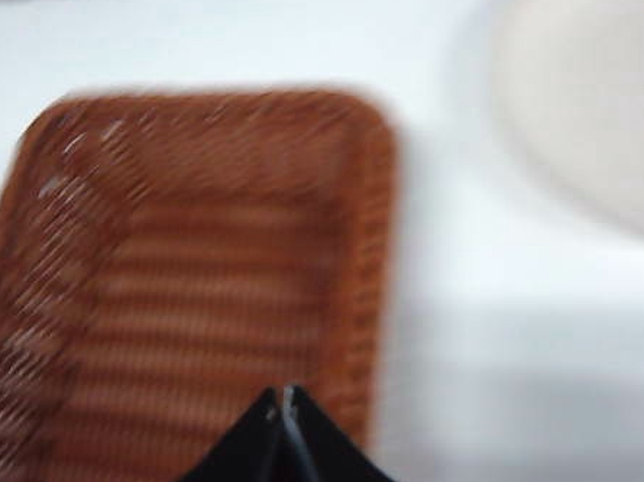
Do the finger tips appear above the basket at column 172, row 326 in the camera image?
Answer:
no
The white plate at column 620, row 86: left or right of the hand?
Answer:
right
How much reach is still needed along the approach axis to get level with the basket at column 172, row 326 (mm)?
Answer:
212 millimetres
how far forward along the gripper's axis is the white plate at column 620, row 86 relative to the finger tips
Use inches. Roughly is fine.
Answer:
10 inches
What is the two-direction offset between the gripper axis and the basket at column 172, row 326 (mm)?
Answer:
60 millimetres left / 78 millimetres down
